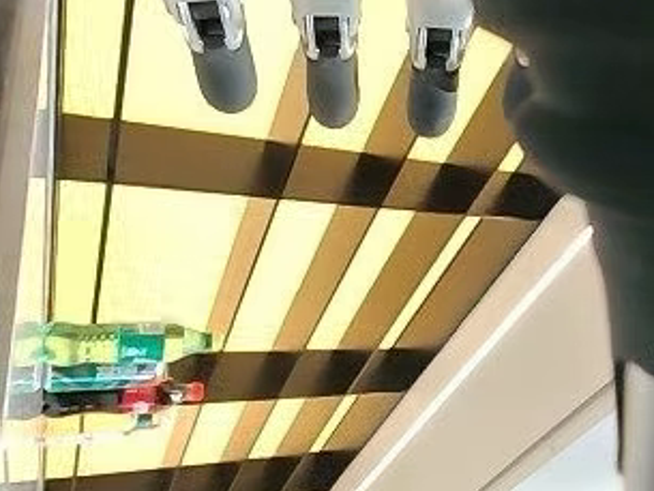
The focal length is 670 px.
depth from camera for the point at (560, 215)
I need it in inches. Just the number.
39.4
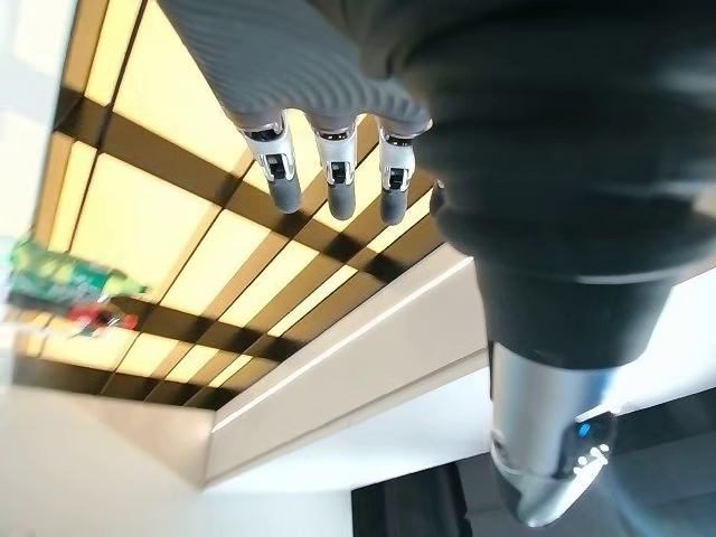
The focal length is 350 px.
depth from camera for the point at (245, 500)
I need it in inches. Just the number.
50.6
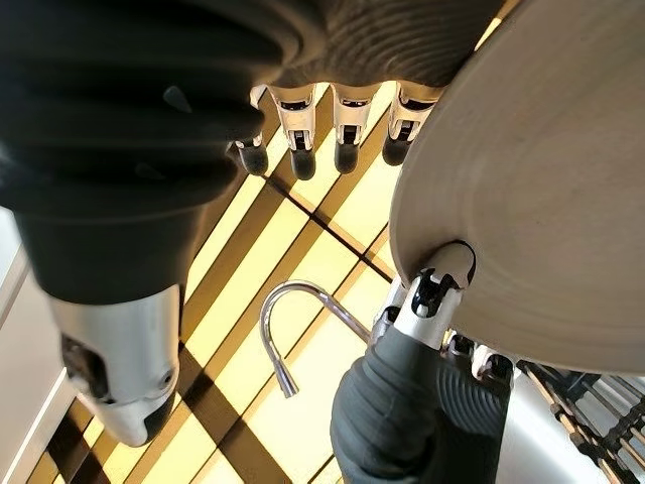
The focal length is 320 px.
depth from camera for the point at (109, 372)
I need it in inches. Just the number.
2.9
